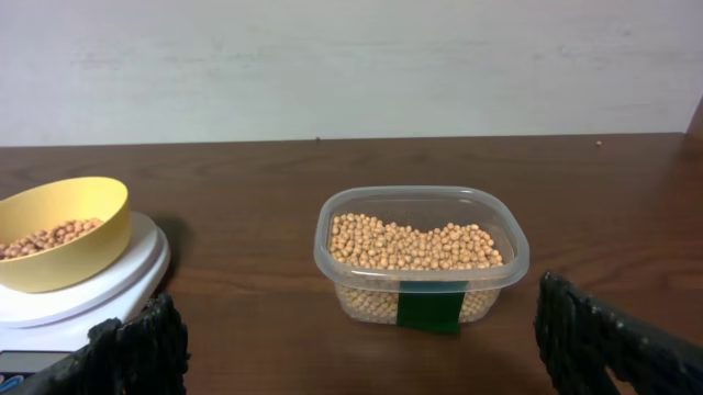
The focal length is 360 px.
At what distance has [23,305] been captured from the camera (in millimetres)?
275

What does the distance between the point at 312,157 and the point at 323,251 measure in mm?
321

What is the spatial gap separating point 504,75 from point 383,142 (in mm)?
214

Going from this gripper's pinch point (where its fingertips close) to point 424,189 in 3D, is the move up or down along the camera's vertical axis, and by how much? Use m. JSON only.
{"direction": "up", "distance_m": 0.041}

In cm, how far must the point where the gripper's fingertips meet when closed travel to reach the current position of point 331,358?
19.5

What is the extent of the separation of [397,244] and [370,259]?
0.038 m

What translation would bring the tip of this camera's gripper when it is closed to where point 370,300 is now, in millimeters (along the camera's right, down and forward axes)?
(17, 43, 170)

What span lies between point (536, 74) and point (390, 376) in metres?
0.509

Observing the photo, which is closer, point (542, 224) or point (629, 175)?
point (542, 224)

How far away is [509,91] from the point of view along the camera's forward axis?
566 millimetres

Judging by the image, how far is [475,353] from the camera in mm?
268

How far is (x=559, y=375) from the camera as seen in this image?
83 millimetres

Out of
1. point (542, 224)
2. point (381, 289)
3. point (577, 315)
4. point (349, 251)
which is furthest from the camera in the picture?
point (542, 224)

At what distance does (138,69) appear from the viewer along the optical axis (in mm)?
559

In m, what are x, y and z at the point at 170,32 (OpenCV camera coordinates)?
(-0.265, -0.245, 0.529)

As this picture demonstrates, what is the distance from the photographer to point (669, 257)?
350mm

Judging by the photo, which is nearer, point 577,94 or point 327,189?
point 327,189

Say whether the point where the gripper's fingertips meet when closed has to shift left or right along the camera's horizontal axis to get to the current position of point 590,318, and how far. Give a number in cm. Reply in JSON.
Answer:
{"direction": "right", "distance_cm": 5.1}

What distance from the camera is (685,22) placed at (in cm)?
51.2

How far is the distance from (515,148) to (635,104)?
212mm

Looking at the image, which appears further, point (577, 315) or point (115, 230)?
point (115, 230)

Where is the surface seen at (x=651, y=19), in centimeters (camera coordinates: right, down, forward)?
(43.8, -25.5, 50.9)

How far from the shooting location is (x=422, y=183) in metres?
0.482

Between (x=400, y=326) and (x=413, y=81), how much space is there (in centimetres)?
39.9

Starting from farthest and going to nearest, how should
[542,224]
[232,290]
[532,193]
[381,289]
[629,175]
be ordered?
[629,175]
[532,193]
[542,224]
[232,290]
[381,289]

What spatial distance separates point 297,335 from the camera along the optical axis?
28.6 centimetres

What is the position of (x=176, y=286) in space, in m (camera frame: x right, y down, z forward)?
(-0.162, 0.086, 0.335)
